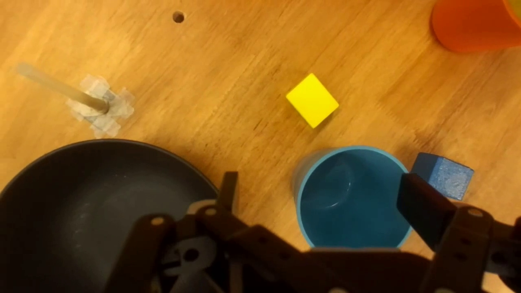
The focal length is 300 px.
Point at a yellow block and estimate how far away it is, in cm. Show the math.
Position in the image: (312, 100)
Endpoints: (298, 84), (327, 117)
Size in pixels = √((327 - 298)² + (117 - 84)²) = 44 px
True size ≈ 3.5 cm
Depth = focal length × true size / size in pixels = 300 × 3.5 / 44 = 23.9 cm
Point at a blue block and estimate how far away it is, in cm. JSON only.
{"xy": [448, 177], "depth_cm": 24.7}
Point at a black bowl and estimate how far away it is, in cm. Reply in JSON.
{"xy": [101, 182], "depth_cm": 24.7}
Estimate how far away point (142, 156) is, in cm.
21.8
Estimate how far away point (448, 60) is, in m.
0.27
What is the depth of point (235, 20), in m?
0.25
